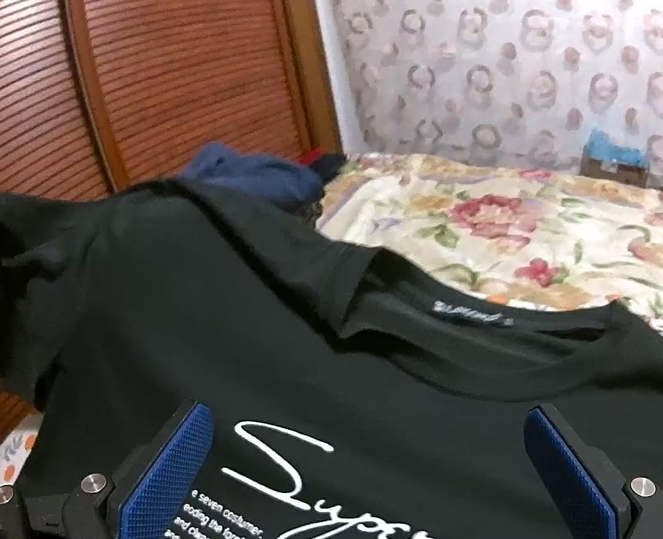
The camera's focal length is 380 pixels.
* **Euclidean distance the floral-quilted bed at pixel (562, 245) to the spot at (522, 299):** 27.0cm
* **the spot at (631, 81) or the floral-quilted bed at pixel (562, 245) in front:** the floral-quilted bed at pixel (562, 245)
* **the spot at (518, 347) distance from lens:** 22.6cm
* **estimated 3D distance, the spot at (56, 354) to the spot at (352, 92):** 221.3cm
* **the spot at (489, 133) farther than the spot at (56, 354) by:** 155.9cm
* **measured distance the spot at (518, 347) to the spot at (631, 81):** 184.5cm
